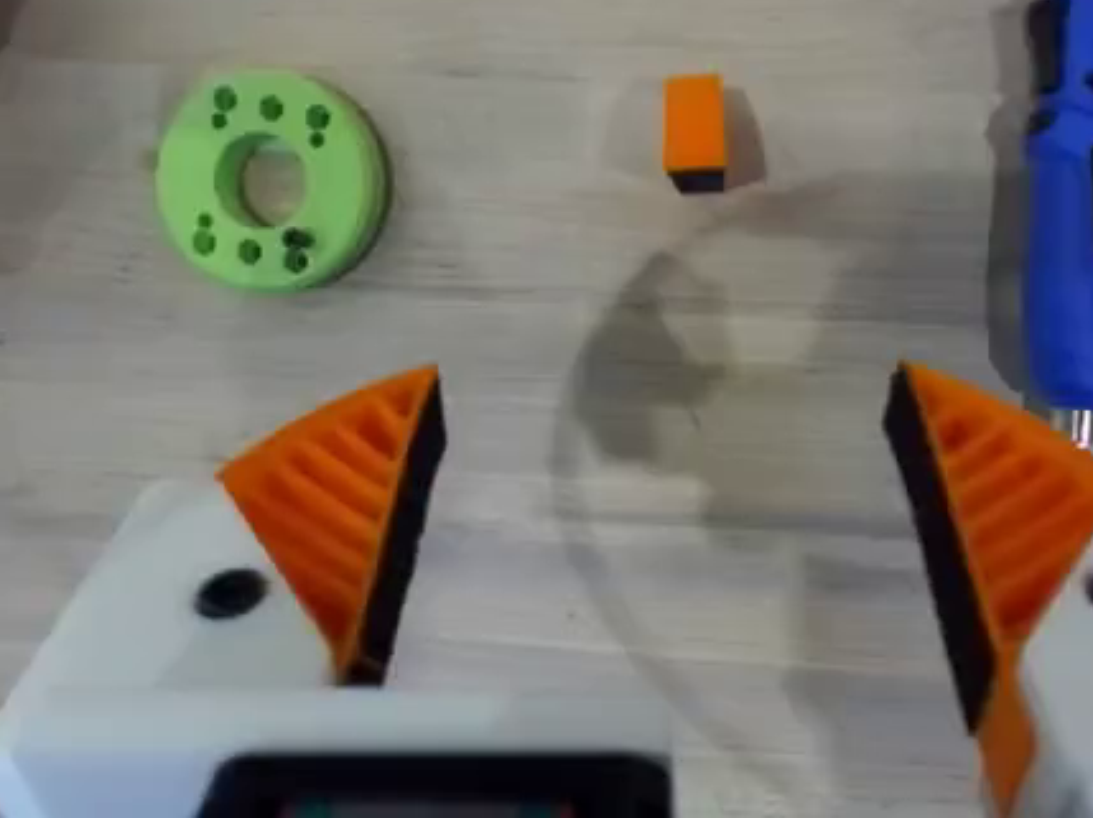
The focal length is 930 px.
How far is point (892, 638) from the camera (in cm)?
38.5
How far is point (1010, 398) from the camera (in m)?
0.374
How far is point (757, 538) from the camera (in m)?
0.386
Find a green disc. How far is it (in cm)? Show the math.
Position in the image: (248, 108)
Endpoints: (156, 180), (388, 180)
Apparent size = 388 - 156 = 232 px
True size ~ 9.2 cm
Distance from the camera = focal length * true size / apparent size = 930 * 9.2 / 232 = 36.9 cm
